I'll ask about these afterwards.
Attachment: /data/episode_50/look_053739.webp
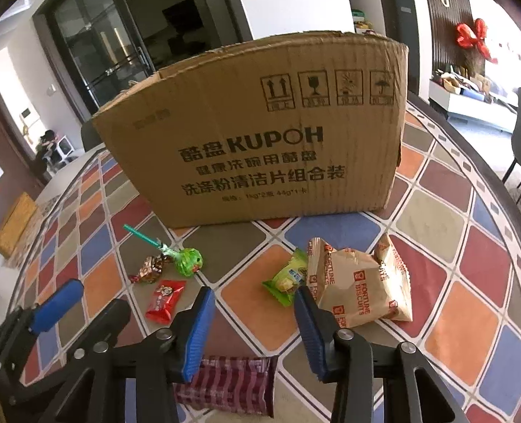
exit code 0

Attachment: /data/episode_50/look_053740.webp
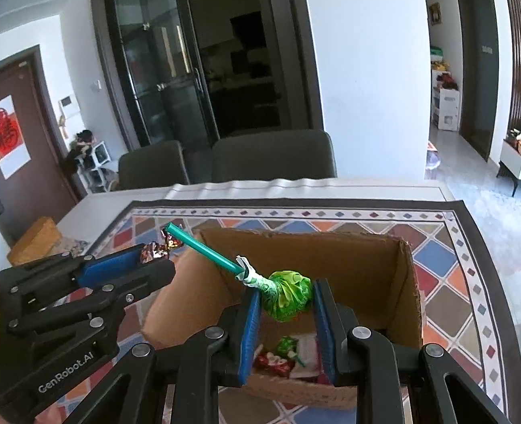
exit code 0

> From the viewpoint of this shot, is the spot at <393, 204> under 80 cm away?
Yes.
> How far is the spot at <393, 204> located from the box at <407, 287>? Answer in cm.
33.7
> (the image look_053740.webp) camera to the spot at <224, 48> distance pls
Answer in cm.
291.6
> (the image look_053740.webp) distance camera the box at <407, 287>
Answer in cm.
18.7
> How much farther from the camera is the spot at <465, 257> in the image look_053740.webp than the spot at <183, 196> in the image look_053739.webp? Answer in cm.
12.5
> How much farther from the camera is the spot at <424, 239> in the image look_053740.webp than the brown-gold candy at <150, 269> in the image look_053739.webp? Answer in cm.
19.5
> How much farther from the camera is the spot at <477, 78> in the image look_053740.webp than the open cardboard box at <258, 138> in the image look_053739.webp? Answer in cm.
162.5
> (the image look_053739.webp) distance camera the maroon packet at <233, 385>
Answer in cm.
11.2
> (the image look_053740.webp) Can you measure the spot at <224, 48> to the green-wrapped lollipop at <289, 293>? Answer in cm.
369.1
